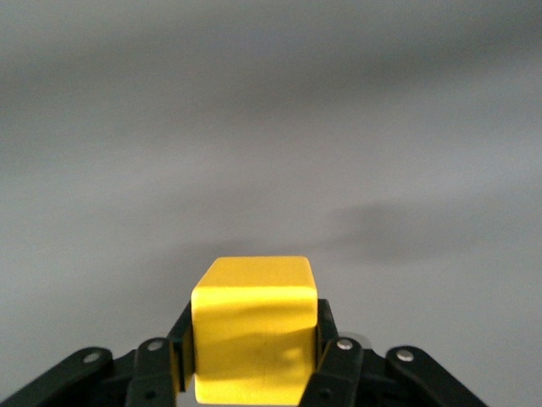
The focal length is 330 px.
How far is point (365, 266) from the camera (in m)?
0.298
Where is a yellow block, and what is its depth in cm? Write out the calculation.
Location: (255, 304)
Edge pixels: (194, 331), (314, 331)
Span in the image = 314 - 194 = 120 px
True span ≈ 4.7 cm
Distance = focal length × true span / span in the image = 330 × 4.7 / 120 = 12.9 cm
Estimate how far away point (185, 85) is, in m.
0.270
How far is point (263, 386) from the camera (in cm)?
13.0
